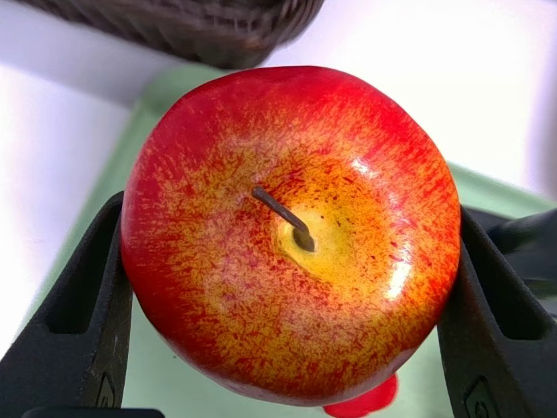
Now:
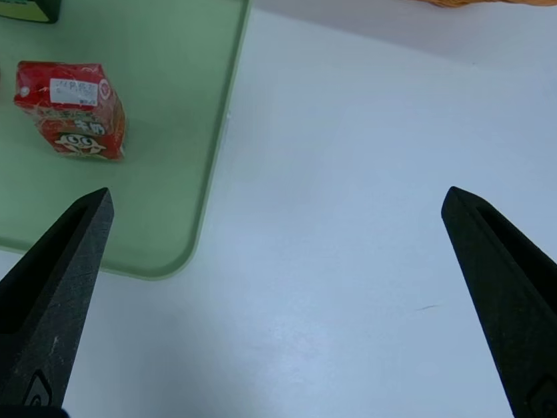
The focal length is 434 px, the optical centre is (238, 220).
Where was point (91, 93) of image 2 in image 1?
out of view
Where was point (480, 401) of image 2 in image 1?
out of view
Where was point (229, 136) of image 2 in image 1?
out of view
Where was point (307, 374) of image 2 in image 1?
out of view
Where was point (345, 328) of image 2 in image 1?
out of view
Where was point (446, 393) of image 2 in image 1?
out of view
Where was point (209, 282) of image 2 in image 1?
out of view
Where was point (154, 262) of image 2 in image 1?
out of view
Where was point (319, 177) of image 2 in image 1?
out of view
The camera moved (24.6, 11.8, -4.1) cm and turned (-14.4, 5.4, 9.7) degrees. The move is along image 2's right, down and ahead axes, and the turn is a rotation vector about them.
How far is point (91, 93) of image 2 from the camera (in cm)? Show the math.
Match in image 1: out of view, so can't triangulate
Depth ≈ 24.1 cm
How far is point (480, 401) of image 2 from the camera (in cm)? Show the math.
Match in image 1: out of view, so can't triangulate
Depth ≈ 36.2 cm
